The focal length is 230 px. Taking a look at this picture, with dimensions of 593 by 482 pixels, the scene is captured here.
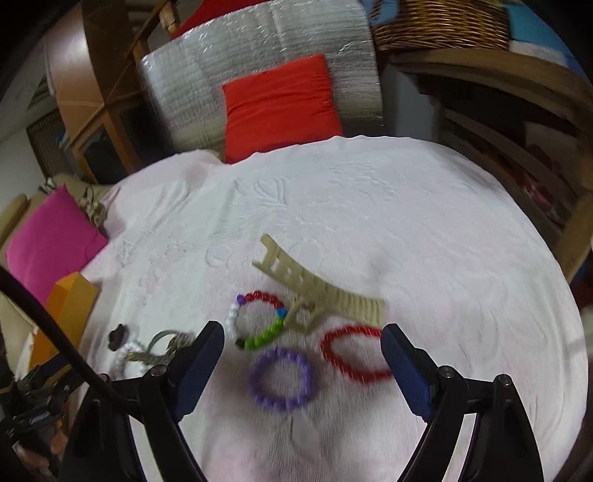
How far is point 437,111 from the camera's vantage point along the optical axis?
66.2cm

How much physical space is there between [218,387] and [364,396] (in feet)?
0.416

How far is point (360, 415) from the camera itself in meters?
0.141

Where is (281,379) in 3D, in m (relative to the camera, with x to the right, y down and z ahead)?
(-0.015, 0.099, 0.173)

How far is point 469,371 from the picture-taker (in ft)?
0.446

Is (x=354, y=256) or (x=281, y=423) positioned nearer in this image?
(x=281, y=423)

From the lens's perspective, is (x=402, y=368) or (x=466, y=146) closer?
(x=402, y=368)

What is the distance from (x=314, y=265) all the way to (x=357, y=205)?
0.394ft

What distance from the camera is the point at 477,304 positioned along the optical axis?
17.2cm

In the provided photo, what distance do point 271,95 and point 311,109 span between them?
0.166 m

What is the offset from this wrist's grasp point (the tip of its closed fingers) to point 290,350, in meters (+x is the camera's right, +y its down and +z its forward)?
(-0.010, 0.042, 0.061)

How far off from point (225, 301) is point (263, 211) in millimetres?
163

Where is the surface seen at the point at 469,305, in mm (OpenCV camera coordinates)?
(165, 44, 175)

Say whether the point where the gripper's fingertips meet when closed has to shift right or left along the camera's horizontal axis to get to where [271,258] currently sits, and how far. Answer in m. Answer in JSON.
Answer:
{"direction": "left", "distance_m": 0.022}

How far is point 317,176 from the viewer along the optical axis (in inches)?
15.62

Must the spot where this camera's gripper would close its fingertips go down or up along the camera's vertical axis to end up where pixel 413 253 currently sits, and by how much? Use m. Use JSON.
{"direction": "up", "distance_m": 0.045}

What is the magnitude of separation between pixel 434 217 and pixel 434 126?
80.7 cm

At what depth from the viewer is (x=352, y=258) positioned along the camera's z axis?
24.7 cm

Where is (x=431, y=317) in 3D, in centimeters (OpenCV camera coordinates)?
(12.1, 5.2, 18.0)

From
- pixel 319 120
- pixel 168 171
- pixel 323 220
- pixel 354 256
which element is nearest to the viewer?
pixel 354 256

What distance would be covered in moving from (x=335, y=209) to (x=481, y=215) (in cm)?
22.1

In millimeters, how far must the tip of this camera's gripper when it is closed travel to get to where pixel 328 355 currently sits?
72

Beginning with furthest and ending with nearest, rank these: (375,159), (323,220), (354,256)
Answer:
1. (375,159)
2. (323,220)
3. (354,256)

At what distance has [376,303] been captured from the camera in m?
0.202

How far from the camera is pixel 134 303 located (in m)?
0.281

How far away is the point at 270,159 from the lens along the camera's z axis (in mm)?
522
